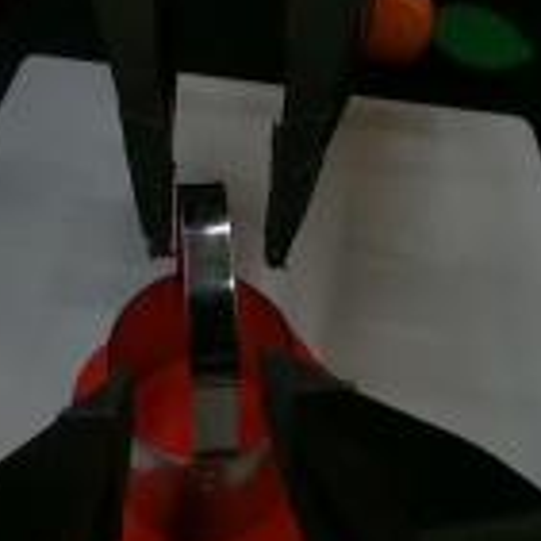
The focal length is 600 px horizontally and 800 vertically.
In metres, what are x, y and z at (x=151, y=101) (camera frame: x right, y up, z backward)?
(-0.034, 0.036, -0.167)

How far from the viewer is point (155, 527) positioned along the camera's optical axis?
0.17m

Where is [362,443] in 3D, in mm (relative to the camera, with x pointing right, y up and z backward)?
(14, -21, -98)

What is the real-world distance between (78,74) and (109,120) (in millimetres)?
37

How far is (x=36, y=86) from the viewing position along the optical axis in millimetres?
293

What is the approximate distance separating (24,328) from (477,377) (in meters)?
0.16

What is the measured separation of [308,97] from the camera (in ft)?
0.55

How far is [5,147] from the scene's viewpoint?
26.3 centimetres

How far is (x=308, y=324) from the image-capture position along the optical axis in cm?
22.5

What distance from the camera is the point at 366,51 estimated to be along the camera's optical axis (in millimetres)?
316

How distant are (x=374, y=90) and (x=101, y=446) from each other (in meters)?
0.25

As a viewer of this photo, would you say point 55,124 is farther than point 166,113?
Yes

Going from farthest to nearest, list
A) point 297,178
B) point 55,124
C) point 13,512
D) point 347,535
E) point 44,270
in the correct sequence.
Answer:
point 55,124 → point 44,270 → point 297,178 → point 347,535 → point 13,512

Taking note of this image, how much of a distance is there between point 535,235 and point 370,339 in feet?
0.30

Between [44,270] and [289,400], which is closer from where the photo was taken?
[289,400]

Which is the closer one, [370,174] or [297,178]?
[297,178]

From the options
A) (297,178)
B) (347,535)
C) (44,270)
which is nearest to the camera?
(347,535)

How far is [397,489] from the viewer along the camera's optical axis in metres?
0.09

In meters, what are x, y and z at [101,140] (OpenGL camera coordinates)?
(-0.079, 0.046, -0.274)

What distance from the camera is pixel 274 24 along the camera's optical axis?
351 millimetres

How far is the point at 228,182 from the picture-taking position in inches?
10.47

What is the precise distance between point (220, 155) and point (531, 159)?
14.6cm

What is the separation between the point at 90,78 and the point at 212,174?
8.6cm
